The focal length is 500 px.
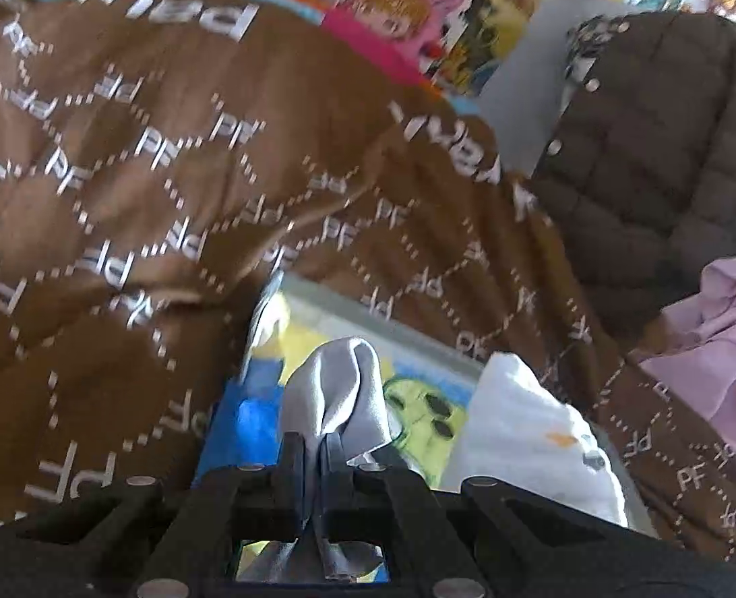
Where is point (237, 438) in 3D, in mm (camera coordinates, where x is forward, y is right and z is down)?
(199, -54, 58)

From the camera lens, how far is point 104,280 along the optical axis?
0.789 ft

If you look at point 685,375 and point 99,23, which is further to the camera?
point 685,375

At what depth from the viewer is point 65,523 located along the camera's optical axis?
68 millimetres

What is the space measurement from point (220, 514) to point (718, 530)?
1.656 feet

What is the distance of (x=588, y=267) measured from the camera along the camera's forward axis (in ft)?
2.398

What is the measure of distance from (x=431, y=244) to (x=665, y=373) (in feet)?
1.105

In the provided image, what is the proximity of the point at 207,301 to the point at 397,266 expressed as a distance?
20.2 cm

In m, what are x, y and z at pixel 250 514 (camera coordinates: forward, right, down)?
(0.090, -0.022, 0.042)

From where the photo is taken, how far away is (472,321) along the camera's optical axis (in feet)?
1.527

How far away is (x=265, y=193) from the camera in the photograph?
385 mm

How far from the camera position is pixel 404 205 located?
0.489 m

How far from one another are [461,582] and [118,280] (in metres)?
0.246

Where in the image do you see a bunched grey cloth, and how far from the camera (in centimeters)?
(340,387), 15.2 centimeters

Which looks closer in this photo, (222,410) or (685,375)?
(222,410)

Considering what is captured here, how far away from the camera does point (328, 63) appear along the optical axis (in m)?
0.503

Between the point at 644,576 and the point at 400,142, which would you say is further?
the point at 400,142

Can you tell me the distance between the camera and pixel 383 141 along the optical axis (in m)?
0.497
